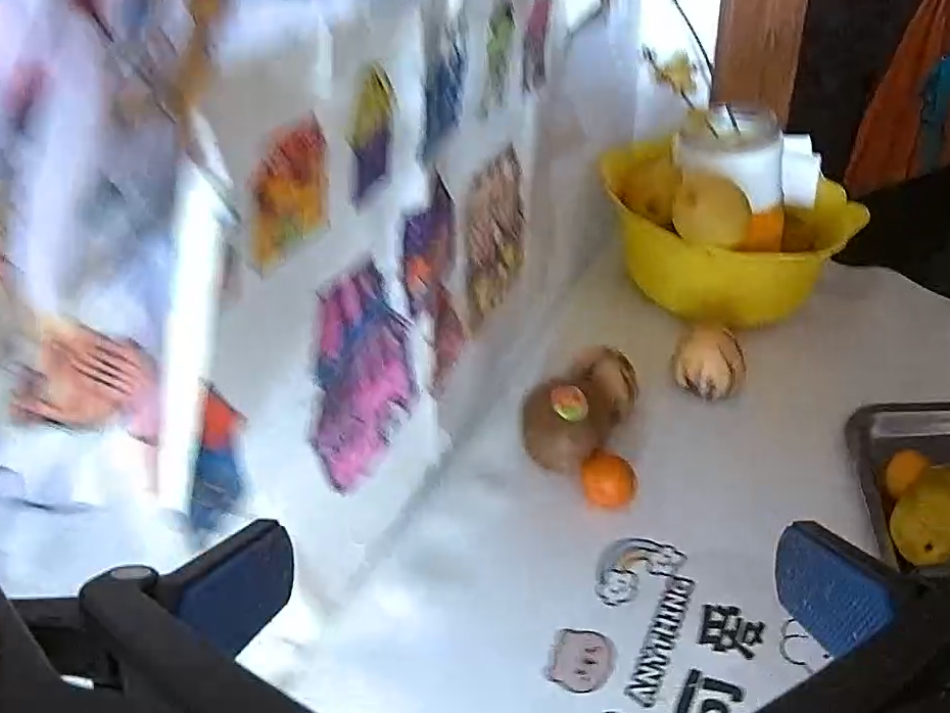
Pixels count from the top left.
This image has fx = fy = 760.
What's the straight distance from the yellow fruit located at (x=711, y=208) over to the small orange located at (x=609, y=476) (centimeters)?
Roughly 20.0 centimeters.

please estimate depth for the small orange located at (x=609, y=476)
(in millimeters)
Roughly 450 millimeters.

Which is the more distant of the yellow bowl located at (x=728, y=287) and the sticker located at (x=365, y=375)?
The yellow bowl.

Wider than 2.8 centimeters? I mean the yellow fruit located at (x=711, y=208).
Yes.

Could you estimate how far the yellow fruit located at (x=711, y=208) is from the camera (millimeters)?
Roughly 513 millimeters.

